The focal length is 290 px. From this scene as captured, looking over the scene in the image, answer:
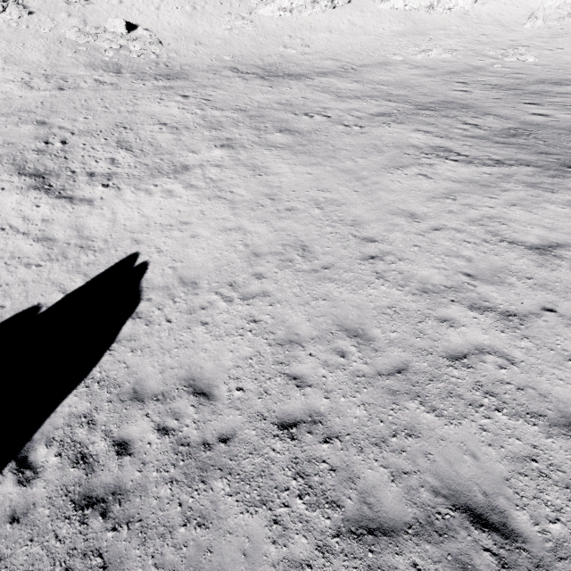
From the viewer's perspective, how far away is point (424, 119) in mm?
17953

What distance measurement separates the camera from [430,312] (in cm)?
773

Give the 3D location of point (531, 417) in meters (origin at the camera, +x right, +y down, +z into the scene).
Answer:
(4.71, 2.54, 5.48)

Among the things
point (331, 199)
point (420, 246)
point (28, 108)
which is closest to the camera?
point (420, 246)

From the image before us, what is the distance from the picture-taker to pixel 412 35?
112 ft

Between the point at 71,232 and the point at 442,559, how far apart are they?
15.9m

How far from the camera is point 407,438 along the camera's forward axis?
5582 mm

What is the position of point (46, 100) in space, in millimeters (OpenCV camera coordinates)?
(-18900, -14661, 22609)

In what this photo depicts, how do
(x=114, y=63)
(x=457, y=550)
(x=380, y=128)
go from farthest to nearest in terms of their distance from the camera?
(x=114, y=63) → (x=380, y=128) → (x=457, y=550)

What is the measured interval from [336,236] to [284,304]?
12.3 ft

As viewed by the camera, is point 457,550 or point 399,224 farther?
point 399,224

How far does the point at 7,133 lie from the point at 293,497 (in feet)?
86.3

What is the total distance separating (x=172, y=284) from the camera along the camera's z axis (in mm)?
10117

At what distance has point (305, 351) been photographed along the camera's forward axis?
745cm

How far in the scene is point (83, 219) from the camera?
43.4 ft

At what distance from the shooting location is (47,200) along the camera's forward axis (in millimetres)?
14156

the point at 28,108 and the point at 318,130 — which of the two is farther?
the point at 28,108

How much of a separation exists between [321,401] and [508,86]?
31.1m

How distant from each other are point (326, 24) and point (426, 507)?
161 feet

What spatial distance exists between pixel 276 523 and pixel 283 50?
1702 inches

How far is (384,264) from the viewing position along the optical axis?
9.30 metres

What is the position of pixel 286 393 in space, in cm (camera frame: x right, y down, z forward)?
(3, 255, 672)

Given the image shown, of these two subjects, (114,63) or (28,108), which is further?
(114,63)
